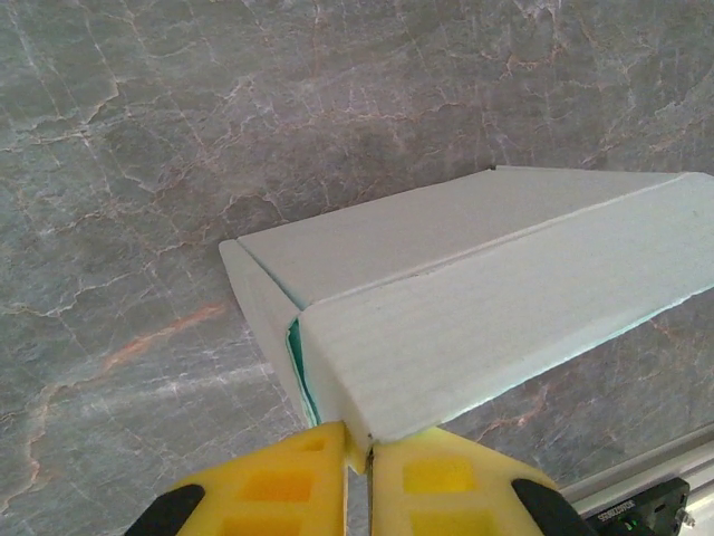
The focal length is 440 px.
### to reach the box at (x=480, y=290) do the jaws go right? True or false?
True.

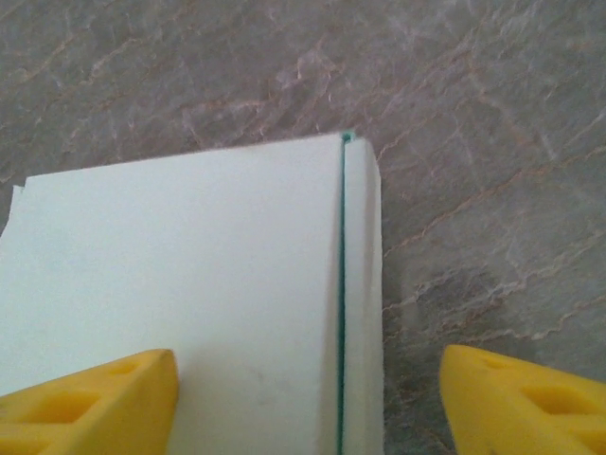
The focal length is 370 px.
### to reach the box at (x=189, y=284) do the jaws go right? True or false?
False.

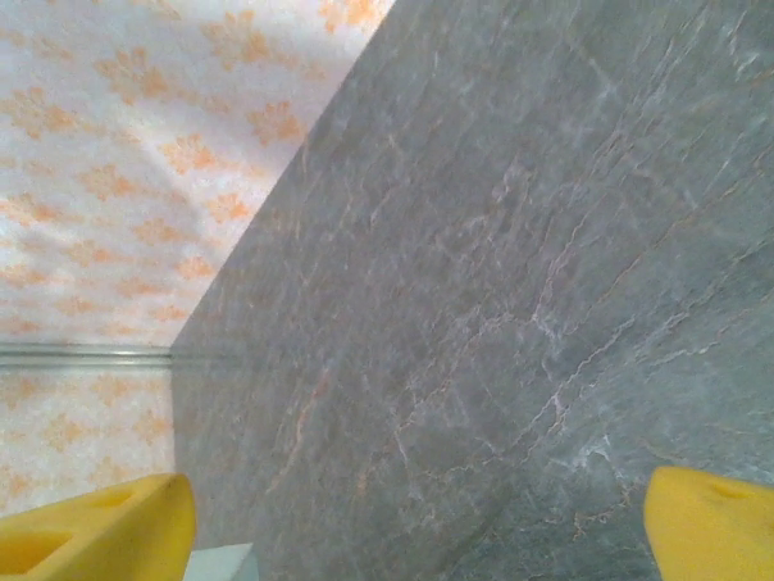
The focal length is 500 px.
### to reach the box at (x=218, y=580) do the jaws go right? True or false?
False.

